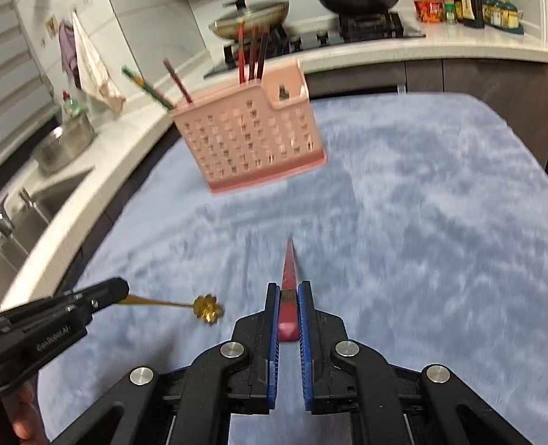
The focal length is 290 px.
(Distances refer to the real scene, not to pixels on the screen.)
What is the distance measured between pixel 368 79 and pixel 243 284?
2.399 ft

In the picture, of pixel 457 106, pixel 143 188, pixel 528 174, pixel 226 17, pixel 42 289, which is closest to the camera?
pixel 528 174

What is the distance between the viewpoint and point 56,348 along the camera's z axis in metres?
0.12

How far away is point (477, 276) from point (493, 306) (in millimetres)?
33

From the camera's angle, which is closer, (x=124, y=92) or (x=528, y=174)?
(x=528, y=174)

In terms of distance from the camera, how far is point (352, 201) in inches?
13.10

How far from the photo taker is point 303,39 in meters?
0.89

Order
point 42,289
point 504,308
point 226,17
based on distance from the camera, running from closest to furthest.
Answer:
point 504,308 < point 42,289 < point 226,17

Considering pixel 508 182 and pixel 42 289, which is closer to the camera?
pixel 508 182

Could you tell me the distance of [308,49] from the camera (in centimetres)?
80.6

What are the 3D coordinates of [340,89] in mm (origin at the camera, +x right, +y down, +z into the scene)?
(196, -398, 798)

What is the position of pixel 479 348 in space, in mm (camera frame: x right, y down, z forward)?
(159, 100, 171)

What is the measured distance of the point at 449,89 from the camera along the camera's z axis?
713 millimetres

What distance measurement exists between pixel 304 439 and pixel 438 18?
135.6 cm

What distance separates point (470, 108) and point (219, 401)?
569 millimetres

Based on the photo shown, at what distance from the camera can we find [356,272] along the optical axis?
10.49 inches

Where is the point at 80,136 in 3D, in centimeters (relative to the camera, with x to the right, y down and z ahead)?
(-64.1, -27.9, 77.7)

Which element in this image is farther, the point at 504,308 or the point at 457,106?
the point at 457,106

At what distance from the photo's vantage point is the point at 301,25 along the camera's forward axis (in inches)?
43.99

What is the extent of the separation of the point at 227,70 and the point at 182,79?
261mm

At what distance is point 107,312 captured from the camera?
326mm

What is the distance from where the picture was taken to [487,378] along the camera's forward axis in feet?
0.50

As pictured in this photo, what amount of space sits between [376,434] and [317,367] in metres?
0.03
